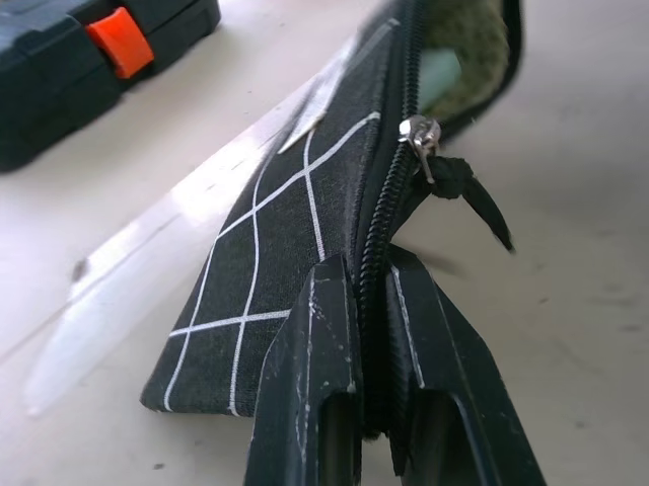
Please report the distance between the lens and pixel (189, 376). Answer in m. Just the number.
0.138
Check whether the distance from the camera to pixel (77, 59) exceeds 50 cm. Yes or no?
No.
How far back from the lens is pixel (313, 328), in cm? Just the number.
6.4
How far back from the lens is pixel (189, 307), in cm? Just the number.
16.4
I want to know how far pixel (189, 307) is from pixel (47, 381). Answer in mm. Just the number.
63
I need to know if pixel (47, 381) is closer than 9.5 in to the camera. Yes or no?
Yes.
